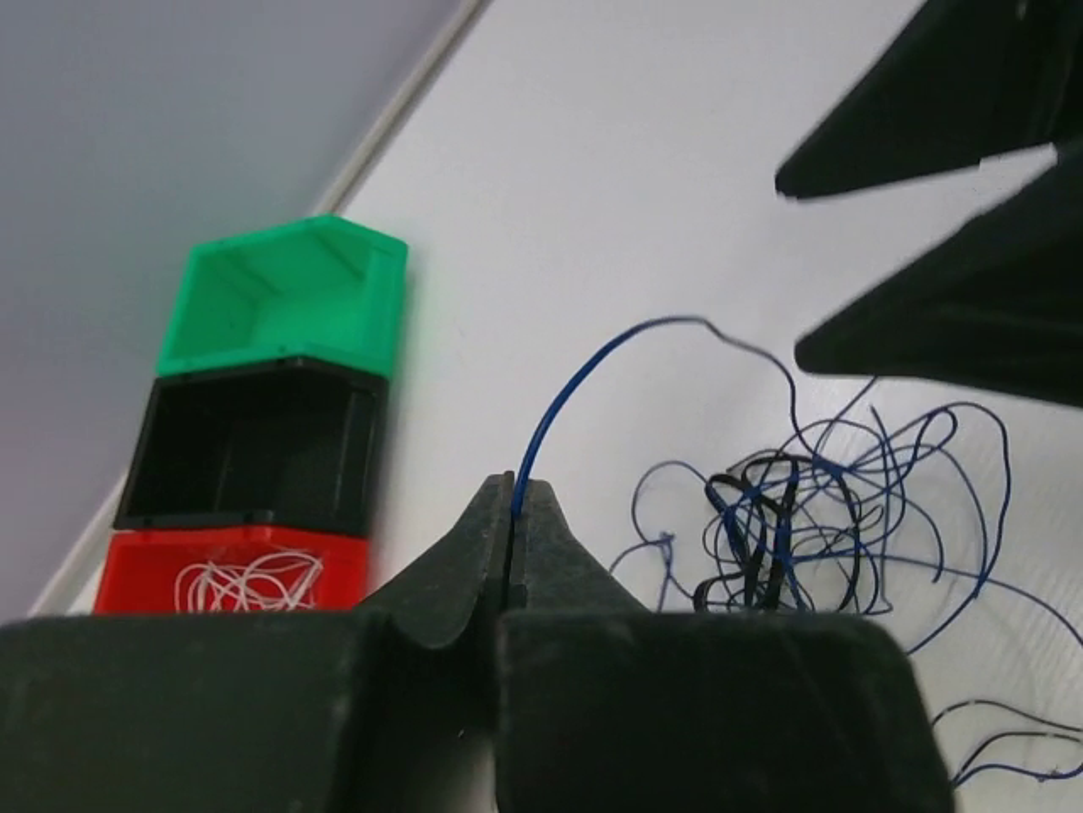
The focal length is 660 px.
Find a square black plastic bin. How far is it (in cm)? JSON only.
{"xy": [273, 441], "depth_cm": 54.4}
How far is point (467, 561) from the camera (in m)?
0.093
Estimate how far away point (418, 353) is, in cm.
52.9
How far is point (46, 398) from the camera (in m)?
0.521
